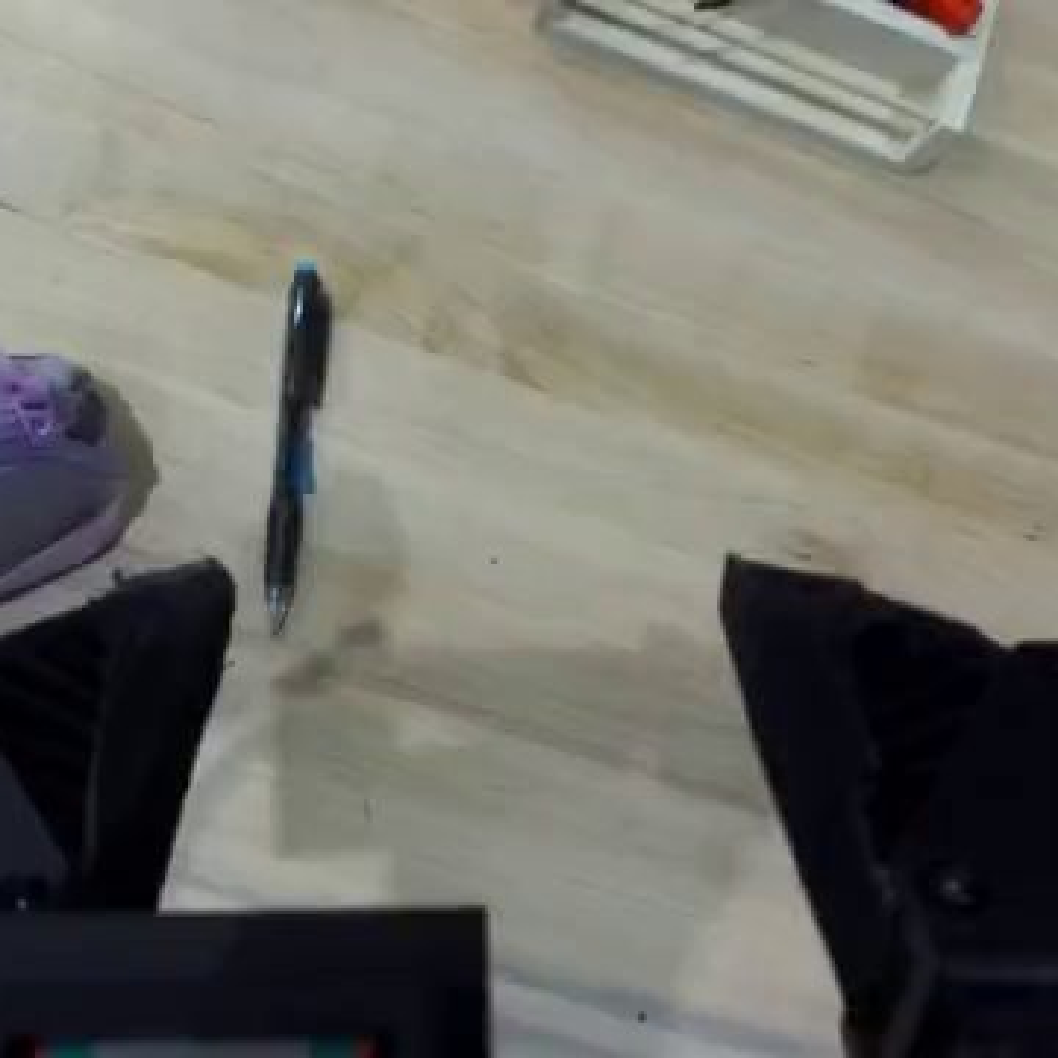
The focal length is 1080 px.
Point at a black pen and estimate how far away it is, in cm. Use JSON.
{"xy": [298, 442], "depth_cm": 42.3}
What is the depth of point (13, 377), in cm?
34.1
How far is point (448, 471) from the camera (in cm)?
43.4
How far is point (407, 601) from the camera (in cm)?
42.5
